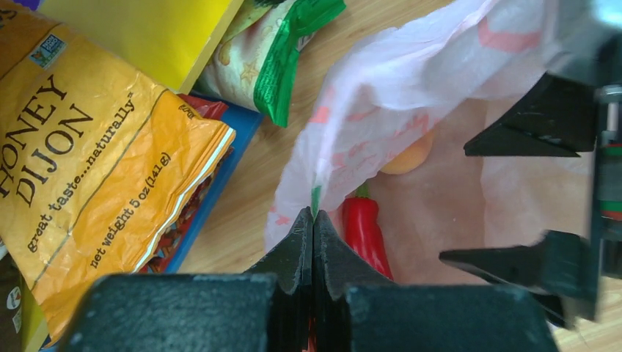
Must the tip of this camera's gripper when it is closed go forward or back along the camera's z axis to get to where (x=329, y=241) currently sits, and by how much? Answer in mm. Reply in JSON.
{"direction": "back", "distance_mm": 47}

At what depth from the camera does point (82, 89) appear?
21.3 centimetres

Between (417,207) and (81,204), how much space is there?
293 mm

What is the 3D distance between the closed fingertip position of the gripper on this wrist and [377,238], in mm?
174

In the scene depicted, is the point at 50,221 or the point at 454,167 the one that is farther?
the point at 454,167

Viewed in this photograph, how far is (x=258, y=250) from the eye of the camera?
0.366 m

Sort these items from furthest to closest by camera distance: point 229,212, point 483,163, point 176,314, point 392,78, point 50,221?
point 229,212, point 483,163, point 50,221, point 392,78, point 176,314

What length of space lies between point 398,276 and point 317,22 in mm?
283

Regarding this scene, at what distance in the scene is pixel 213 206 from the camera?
15.29 inches

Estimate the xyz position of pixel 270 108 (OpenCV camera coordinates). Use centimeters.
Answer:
(-4.3, -6.5, 29.2)

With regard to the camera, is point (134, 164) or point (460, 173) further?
point (460, 173)

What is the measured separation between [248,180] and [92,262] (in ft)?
0.644

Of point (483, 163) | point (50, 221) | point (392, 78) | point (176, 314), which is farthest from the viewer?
point (483, 163)

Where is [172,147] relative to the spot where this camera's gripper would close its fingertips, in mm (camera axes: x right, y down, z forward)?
(-94, -39, 60)

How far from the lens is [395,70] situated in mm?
146

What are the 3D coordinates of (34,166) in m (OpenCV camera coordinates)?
(-0.188, -0.008, 0.208)

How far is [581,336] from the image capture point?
28.2cm

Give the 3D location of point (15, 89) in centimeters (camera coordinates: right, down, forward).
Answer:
(-20.6, -6.1, 21.4)

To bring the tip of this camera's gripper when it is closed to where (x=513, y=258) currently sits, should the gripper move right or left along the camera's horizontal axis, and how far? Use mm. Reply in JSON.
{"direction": "right", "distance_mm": 98}

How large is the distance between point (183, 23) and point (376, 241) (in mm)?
263

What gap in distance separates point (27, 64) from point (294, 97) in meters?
0.247

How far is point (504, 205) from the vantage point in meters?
0.314

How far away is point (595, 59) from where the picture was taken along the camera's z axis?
91 mm

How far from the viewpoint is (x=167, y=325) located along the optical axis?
3.1cm

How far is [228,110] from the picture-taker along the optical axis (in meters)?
0.397

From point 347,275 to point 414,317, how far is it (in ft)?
0.152

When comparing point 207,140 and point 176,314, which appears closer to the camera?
point 176,314
